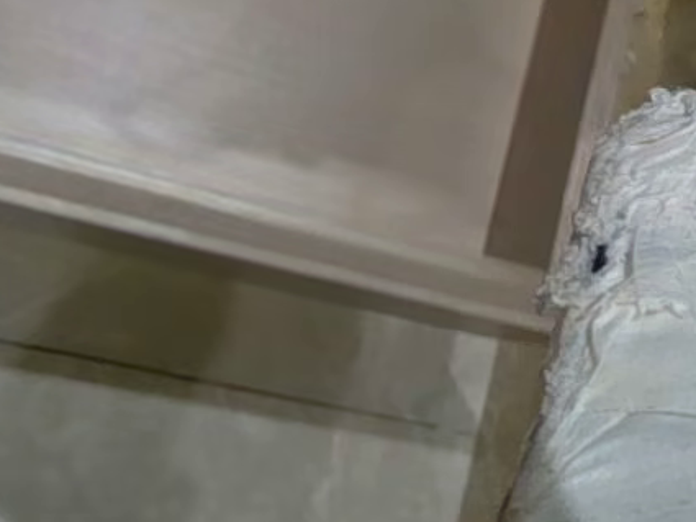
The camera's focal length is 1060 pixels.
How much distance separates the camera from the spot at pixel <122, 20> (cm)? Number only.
66
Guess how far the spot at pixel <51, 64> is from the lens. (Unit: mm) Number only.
647
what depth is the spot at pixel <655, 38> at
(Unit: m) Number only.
0.80
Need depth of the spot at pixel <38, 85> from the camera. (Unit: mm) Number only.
646
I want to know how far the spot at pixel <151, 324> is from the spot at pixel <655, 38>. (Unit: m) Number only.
0.46
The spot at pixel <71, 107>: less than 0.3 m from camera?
No.
